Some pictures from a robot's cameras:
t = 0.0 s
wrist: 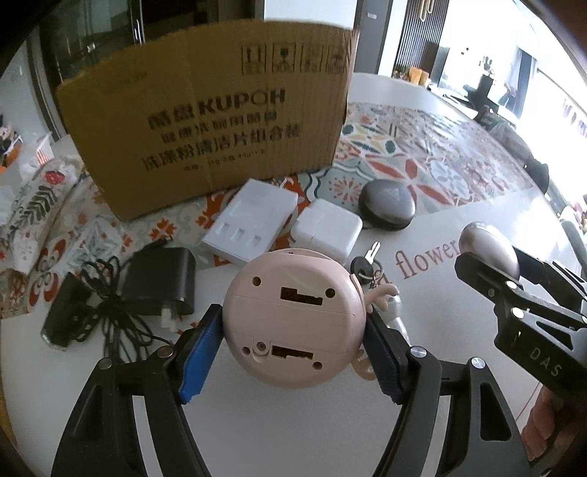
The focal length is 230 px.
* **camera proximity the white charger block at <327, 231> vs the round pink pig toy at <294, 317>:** the round pink pig toy
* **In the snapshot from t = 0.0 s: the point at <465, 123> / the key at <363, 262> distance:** 66 cm
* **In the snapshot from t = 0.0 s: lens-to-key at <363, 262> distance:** 17 cm
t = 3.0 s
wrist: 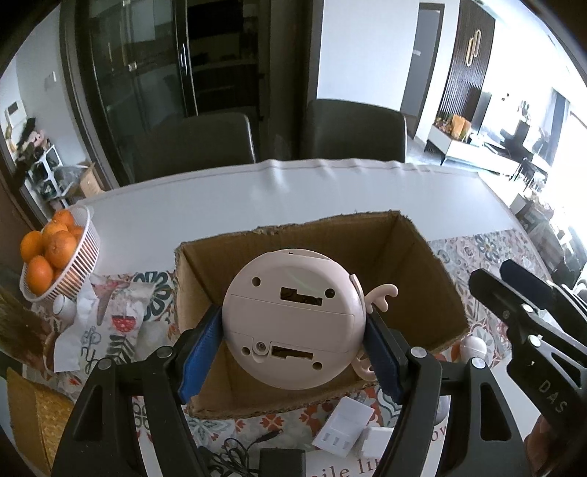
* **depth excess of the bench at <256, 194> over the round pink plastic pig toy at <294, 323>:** 37 cm
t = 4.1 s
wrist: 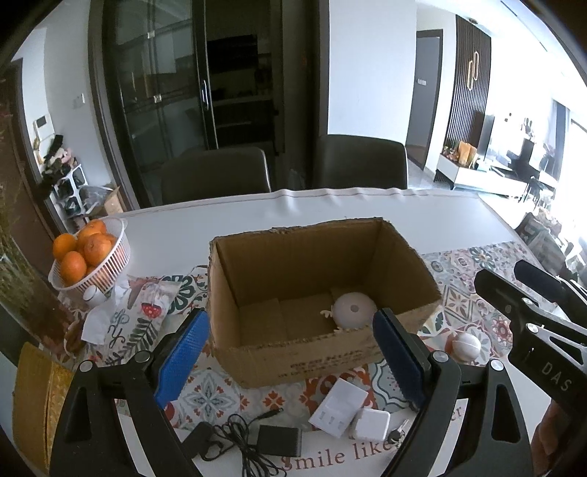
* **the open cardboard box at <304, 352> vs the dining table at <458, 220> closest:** the open cardboard box
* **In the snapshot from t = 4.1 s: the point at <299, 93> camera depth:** 126 cm
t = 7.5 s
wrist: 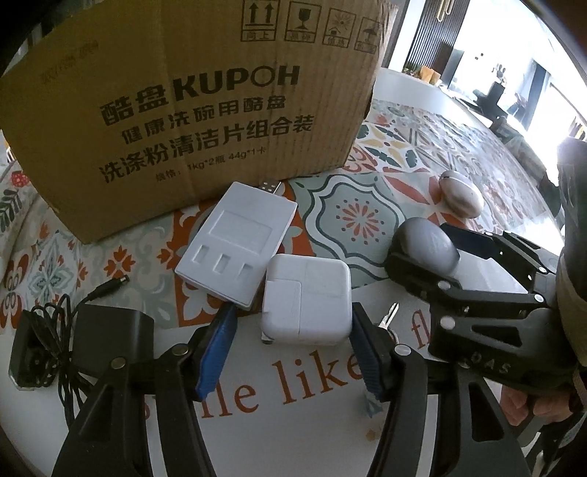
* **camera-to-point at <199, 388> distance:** 6 cm
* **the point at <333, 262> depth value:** 11 cm
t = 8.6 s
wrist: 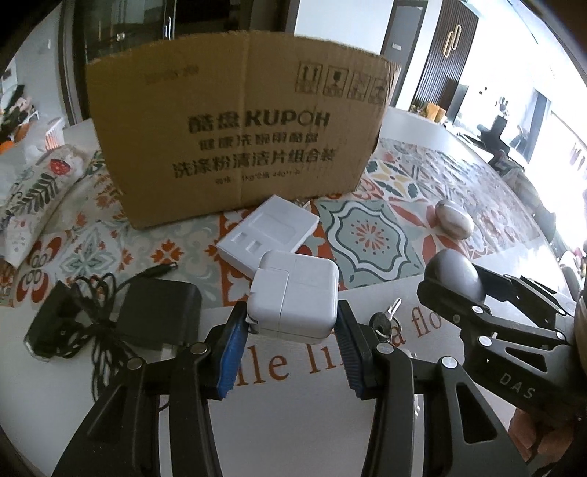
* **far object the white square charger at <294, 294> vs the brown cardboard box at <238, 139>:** the brown cardboard box
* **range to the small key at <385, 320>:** 15 cm
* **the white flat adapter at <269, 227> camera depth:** 17 cm
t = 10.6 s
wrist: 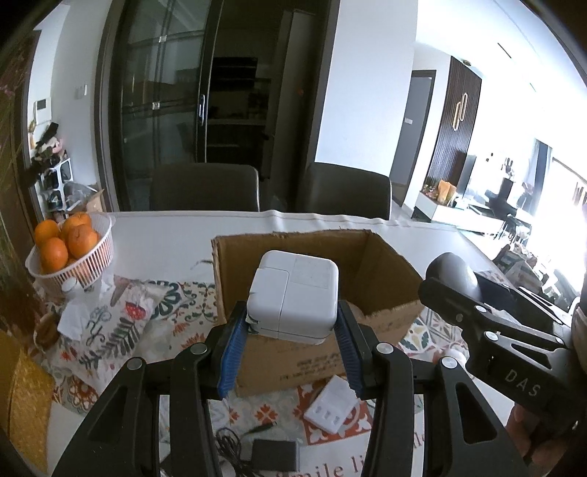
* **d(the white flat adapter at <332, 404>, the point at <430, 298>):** 21 cm
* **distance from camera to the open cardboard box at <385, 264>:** 30 cm
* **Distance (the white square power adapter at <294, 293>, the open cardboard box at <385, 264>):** 24 cm
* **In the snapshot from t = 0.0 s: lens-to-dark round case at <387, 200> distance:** 18 cm
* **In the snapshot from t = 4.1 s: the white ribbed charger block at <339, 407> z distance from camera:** 23 cm
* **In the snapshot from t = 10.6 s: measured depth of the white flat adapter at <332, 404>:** 23 cm
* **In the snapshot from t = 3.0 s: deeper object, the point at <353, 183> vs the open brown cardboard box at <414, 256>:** the point at <353, 183>
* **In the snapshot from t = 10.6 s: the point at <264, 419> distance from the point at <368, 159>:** 159 cm
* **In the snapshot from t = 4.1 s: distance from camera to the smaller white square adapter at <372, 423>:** 20 cm
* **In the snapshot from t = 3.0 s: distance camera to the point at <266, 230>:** 20 cm
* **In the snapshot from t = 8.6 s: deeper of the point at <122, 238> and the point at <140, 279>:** the point at <122, 238>
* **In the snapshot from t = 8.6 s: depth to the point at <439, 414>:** 4 cm
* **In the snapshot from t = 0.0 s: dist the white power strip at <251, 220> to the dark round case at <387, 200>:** 11 cm
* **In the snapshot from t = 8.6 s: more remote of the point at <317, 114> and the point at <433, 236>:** the point at <433, 236>
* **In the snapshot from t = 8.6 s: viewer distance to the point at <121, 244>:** 16 cm
